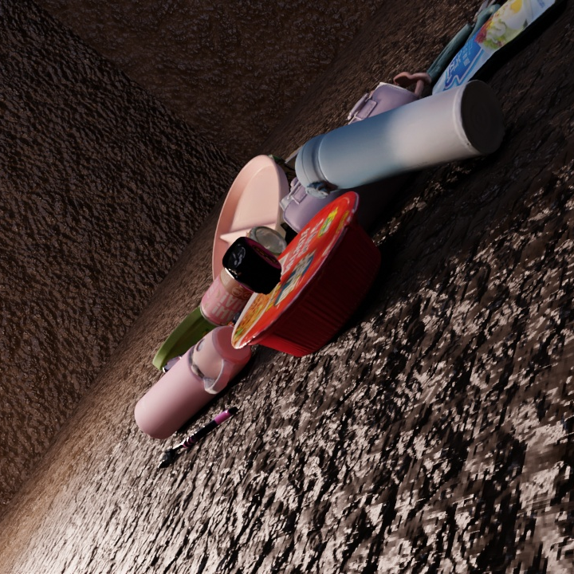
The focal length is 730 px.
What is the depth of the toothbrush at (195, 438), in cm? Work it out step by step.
Edges: (158, 465), (234, 406)
Real size parallel to the image plane: about 11.2 cm
Size in pixels = sqrt((234 - 158)^2 + (465 - 406)^2) = 96 px
Depth = focal length * real size / size in pixels = 730 * 11.2 / 96 = 85.2 cm
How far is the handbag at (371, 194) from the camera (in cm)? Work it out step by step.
Edges: (413, 90), (294, 232)
Real size parallel to the image plane: about 21.7 cm
Size in pixels = sqrt((413 - 294)^2 + (232 - 90)^2) = 185 px
Depth = focal length * real size / size in pixels = 730 * 21.7 / 185 = 85.6 cm
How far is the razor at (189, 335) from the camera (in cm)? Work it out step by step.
Edges: (153, 364), (205, 317)
Real size parallel to the image plane: about 9.2 cm
Size in pixels = sqrt((205 - 153)^2 + (364 - 317)^2) = 70 px
Depth = focal length * real size / size in pixels = 730 * 9.2 / 70 = 95.9 cm
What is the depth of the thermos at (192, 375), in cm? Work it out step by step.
Edges: (149, 436), (249, 347)
Real size parallel to the image plane: about 16.9 cm
Size in pixels = sqrt((249 - 149)^2 + (436 - 347)^2) = 134 px
Depth = focal length * real size / size in pixels = 730 * 16.9 / 134 = 92.1 cm
